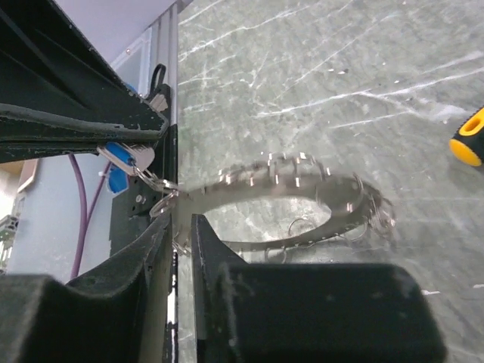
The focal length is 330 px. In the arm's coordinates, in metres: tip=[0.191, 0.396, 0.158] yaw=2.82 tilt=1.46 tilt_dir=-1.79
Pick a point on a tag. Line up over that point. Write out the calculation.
Tag: pixel (125, 156)
Going straight down, the gripper lands at: (182, 221)
Gap right in the image ≈ -0.005 m
Gap up in the image ≈ 0.021 m
Image right, in the arm's axes = (cos(yaw), sin(yaw)) = (cos(2.82), sin(2.82)) = (-0.949, 0.316)
Image up, in the arm's axes = (-sin(yaw), cos(yaw)) = (-0.316, -0.949)
Move = gap right × image right + gap up × image up = -0.005 × (-0.949, 0.316) + 0.021 × (-0.316, -0.949) = (-0.002, -0.022) m
New position = tip + move = (0.191, 0.396) + (-0.002, -0.022) = (0.189, 0.374) m
Length of the move = √((-0.002)² + (-0.022)²) = 0.022 m
Already lined up (within 0.02 m)? 0.022 ≥ 0.02, so no
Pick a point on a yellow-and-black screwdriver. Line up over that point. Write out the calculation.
Yellow-and-black screwdriver: pixel (479, 143)
Going straight down, the gripper lands at: (182, 221)
Gap right in the image ≈ 0.118 m
Gap up in the image ≈ 0.052 m
Image right, in the arm's axes = (cos(yaw), sin(yaw)) = (cos(2.82), sin(2.82)) = (-0.949, 0.316)
Image up, in the arm's axes = (-sin(yaw), cos(yaw)) = (-0.316, -0.949)
Move = gap right × image right + gap up × image up = 0.118 × (-0.949, 0.316) + 0.052 × (-0.316, -0.949) = (-0.128, -0.012) m
New position = tip + move = (0.191, 0.396) + (-0.128, -0.012) = (0.063, 0.384) m
Length of the move = √((-0.128)² + (-0.012)²) = 0.129 m
Already lined up (within 0.02 m)? 0.129 ≥ 0.02, so no
